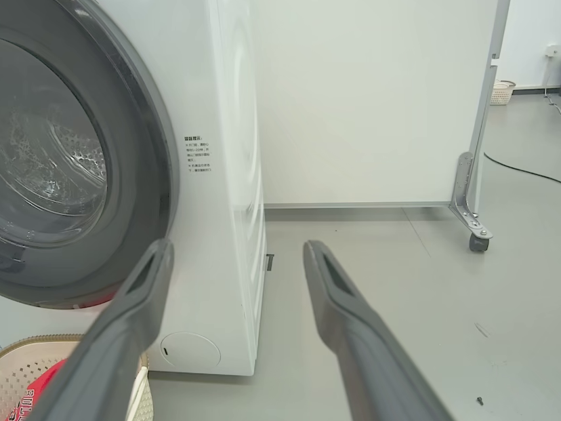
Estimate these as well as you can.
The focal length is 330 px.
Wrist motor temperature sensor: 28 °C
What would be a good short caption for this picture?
Gripper facing a front-load washing machine

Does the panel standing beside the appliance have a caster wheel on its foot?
Yes, a dark one

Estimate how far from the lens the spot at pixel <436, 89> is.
93.4 centimetres.

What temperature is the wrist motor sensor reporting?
28 °C

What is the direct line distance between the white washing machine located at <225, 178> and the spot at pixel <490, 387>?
56.4 centimetres.

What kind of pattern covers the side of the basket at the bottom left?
Small round holes

